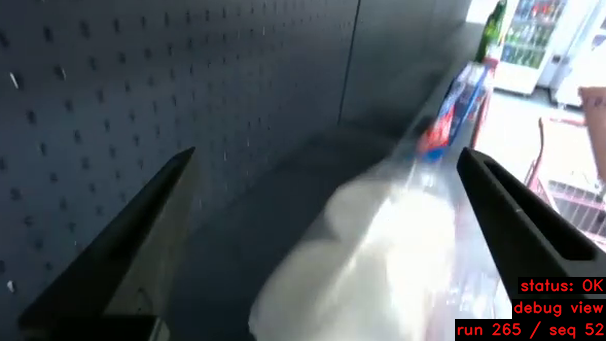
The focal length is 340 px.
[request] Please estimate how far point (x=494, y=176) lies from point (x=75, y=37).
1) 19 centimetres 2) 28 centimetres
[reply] 2)
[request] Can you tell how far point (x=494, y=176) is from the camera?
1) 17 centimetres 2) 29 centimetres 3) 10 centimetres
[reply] 3)
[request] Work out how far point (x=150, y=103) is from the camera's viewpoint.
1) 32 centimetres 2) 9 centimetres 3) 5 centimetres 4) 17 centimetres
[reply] 1)
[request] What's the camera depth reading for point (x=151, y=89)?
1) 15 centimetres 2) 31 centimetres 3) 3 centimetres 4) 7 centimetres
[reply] 2)
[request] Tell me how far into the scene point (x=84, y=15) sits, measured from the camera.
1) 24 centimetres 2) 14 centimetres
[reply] 1)
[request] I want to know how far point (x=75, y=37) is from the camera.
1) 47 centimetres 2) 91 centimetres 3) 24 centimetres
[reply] 3)
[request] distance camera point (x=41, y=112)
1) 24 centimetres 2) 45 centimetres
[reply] 1)
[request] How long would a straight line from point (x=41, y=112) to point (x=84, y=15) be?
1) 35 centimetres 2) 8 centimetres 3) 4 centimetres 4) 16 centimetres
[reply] 2)
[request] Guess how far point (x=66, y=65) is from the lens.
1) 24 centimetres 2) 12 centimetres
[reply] 1)
